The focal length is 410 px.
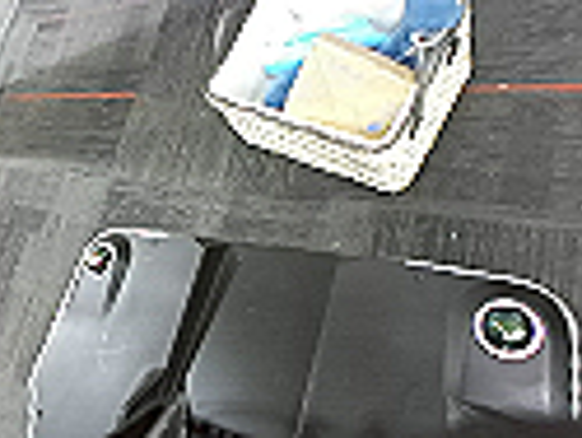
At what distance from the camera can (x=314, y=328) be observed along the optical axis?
488 millimetres

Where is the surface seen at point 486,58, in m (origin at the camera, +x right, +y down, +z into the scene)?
(0.356, -0.295, 0.785)

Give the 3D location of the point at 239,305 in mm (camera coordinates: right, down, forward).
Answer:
(-68, 114, 531)

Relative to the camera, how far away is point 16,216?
44.46 inches

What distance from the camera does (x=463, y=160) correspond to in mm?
744

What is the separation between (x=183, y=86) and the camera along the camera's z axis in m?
1.041

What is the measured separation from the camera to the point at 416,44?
66.7cm

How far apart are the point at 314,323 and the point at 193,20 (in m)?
0.959

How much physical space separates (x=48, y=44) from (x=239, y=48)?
3.141ft

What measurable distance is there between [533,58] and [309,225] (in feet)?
1.599

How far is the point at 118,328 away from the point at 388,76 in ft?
1.747

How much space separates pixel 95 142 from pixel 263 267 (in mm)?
806

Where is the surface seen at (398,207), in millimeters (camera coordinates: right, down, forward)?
(191, -21, 757)

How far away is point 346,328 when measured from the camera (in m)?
0.471

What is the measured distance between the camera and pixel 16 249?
1087 millimetres

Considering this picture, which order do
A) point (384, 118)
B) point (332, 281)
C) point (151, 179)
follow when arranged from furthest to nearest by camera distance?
point (151, 179), point (384, 118), point (332, 281)

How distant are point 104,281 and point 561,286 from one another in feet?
2.209

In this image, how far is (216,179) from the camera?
91.5 centimetres

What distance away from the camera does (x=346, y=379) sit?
1.468ft

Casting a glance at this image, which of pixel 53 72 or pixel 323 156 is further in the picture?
pixel 53 72

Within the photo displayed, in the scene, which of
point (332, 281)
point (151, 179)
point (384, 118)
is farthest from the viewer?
point (151, 179)

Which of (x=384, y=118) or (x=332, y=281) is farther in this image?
(x=384, y=118)

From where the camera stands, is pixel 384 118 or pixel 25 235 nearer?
pixel 384 118
